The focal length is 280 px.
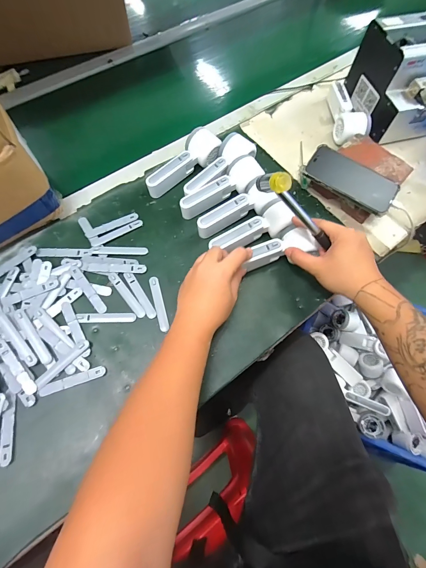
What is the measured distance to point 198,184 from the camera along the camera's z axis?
0.508 metres

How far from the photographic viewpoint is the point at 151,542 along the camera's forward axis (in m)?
0.200

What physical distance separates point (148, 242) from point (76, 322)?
17.6cm

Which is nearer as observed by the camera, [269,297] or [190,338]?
[190,338]

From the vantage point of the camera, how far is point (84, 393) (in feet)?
1.322

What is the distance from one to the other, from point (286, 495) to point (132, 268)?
427mm

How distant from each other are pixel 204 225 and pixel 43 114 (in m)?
1.014

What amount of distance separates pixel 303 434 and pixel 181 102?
1.522 m

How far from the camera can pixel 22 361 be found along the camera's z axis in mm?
408

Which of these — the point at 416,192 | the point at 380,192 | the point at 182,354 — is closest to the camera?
the point at 182,354

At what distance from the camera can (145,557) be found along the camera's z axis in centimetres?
19.1

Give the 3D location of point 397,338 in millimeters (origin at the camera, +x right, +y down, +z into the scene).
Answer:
(228, 67, 347)

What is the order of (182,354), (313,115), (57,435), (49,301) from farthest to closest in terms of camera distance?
(313,115) → (49,301) → (57,435) → (182,354)

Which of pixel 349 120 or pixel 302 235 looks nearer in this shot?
pixel 302 235

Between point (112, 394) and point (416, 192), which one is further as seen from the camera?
point (416, 192)

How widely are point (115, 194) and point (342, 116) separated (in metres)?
0.478

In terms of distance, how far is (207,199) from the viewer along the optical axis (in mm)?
504

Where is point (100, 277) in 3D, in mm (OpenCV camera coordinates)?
(-188, -11, 470)

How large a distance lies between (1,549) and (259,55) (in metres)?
2.271

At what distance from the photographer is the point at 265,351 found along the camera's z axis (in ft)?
1.446

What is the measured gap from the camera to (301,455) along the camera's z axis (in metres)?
0.443

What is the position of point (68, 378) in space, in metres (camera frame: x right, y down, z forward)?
(-0.210, 0.138, 0.410)

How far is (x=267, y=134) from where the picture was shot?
0.614 metres
